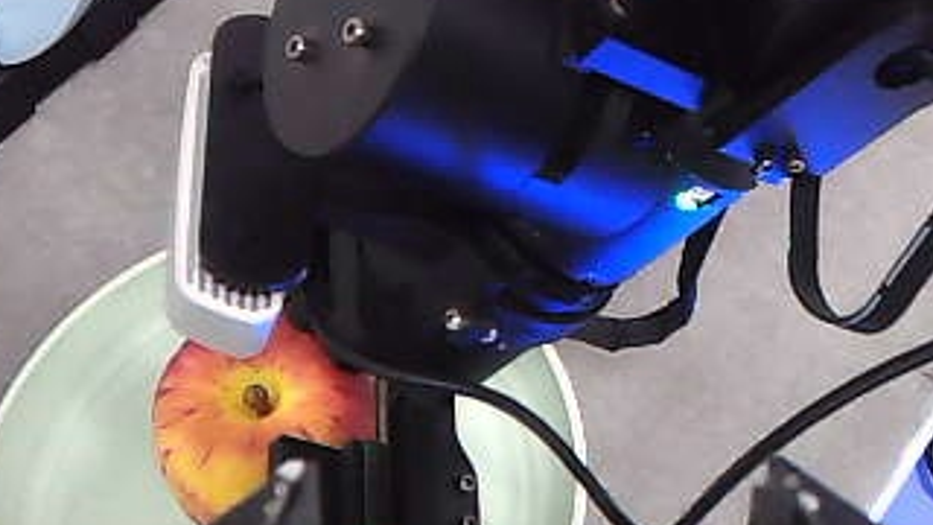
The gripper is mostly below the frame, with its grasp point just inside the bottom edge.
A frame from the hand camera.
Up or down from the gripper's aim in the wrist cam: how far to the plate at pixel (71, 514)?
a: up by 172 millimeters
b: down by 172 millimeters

b

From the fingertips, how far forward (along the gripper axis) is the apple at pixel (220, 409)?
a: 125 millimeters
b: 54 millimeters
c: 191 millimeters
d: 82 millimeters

c

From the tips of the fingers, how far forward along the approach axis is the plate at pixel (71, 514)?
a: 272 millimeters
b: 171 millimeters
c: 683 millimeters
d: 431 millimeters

a

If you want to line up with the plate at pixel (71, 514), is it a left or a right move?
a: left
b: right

a

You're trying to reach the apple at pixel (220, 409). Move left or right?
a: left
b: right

a

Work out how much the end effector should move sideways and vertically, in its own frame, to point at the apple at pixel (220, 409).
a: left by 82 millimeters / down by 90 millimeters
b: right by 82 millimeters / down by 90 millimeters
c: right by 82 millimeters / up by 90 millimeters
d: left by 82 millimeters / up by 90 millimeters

a

